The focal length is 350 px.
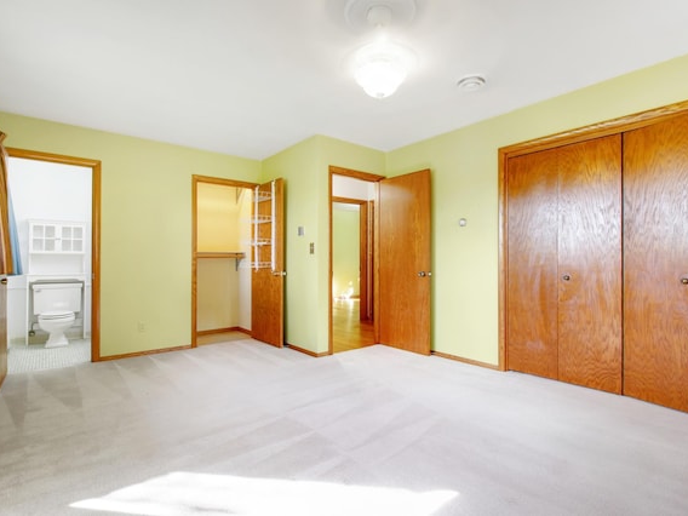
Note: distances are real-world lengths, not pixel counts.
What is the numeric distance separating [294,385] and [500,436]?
5.52 ft

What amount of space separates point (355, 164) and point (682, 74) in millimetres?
2988

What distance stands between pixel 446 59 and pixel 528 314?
2.33m

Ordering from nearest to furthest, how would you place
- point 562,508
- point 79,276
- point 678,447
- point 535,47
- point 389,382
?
point 562,508
point 678,447
point 535,47
point 389,382
point 79,276

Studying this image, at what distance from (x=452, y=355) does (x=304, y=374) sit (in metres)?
1.65

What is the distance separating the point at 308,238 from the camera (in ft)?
14.0

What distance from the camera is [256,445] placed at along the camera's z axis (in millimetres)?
2106

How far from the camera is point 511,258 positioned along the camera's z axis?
3.40m

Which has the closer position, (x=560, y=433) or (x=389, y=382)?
(x=560, y=433)

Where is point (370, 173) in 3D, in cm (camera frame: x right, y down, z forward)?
(34, -108, 454)

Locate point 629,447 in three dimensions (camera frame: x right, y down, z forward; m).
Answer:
(1.66, 1.10, 2.01)

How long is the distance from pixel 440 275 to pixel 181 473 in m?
3.09

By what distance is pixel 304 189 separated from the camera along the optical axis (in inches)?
169

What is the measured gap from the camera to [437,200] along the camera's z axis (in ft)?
13.4

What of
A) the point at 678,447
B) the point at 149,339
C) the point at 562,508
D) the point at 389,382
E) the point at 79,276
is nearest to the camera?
the point at 562,508

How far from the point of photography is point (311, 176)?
4180mm

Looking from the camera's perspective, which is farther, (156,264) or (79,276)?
(79,276)

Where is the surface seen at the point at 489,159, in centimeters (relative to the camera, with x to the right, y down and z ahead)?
(149, -100, 356)

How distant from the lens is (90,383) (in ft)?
10.6

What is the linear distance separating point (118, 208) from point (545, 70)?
439 cm

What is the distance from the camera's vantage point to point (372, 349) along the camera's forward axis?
4.37m

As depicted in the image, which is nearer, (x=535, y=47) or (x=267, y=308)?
(x=535, y=47)

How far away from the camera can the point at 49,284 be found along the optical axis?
4.87 meters
